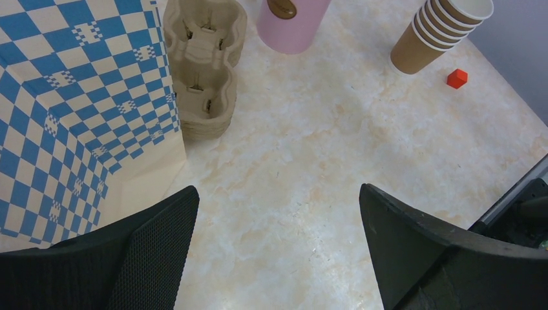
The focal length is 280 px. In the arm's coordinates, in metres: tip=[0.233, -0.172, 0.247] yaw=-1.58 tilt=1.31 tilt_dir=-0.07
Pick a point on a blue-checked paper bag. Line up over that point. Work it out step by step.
Blue-checked paper bag: pixel (90, 115)
Where the gripper would land: (237, 245)
Error right in the picture ≈ -0.123 m
Error up in the picture ≈ 0.058 m
Picture right, in the arm's axes = (cos(yaw), sin(yaw)) = (cos(-1.58), sin(-1.58)) = (-0.009, -1.000)
Picture up, in the arm's axes = (-sin(yaw), cos(yaw)) = (1.000, -0.009)
Move = error right * picture right + error up * picture up = -0.123 * (-0.009, -1.000) + 0.058 * (1.000, -0.009) = (0.059, 0.122) m
Goal = tip + move = (0.233, -0.172) + (0.059, 0.122) = (0.292, -0.050) m
Length of the move = sqrt(0.059^2 + 0.122^2) = 0.136 m
Lined up already (within 0.02 m)? 0.136 >= 0.02, so no
